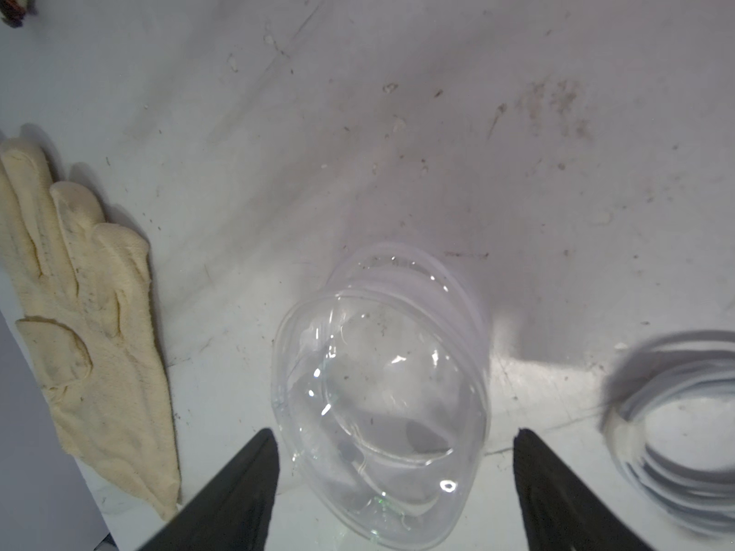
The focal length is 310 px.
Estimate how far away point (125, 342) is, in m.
0.19
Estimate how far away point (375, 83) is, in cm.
10.3
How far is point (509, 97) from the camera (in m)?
0.09
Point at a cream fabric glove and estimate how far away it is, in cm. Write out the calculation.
Position in the image: (76, 305)
Edges: (35, 144), (159, 517)
Size in the image = √((159 − 35)² + (517 − 144)²) = 393 px
Actual size ≈ 26.5 cm
Depth = focal length × actual size / size in the image = 310 × 26.5 / 393 = 20.9 cm
